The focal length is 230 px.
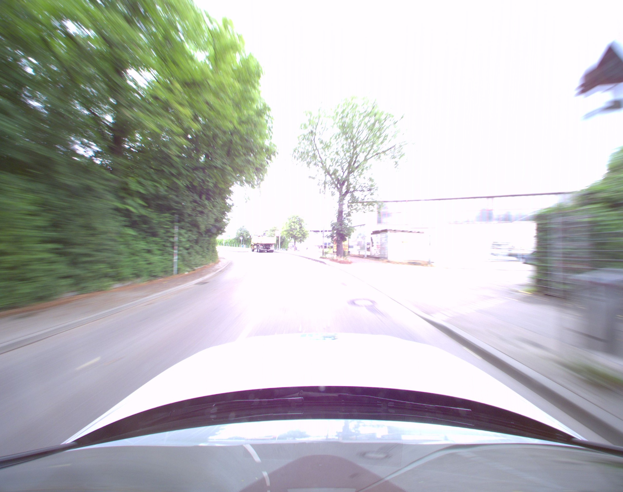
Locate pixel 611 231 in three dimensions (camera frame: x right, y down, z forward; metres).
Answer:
(6.56, -0.28, 5.17)

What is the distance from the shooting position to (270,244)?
38.2 metres

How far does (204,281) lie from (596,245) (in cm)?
1284

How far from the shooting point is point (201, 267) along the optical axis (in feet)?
49.3

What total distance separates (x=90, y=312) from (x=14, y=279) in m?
2.05

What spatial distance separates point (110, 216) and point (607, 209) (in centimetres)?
1456

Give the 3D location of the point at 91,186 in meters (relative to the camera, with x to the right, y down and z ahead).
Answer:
(-6.37, -1.62, 6.62)

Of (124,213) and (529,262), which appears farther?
(124,213)

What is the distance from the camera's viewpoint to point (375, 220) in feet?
135

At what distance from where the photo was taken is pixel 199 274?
12.4 m

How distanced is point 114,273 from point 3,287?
9.61 ft

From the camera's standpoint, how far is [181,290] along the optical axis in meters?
8.60

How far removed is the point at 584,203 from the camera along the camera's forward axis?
262 inches

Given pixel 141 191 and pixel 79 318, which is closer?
pixel 79 318

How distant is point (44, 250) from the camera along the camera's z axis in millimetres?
5953

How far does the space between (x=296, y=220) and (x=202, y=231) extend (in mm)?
40908

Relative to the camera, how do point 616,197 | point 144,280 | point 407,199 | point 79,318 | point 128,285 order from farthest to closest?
point 407,199 > point 144,280 > point 128,285 > point 616,197 > point 79,318

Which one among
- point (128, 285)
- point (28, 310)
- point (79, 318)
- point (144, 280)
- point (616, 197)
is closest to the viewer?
point (79, 318)

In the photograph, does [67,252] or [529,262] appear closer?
[67,252]

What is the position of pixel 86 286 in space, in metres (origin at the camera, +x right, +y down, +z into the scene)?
(-6.91, 1.24, 7.04)

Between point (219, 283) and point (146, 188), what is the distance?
4600mm

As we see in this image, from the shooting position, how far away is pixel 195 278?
10810mm

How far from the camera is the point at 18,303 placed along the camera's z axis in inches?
208
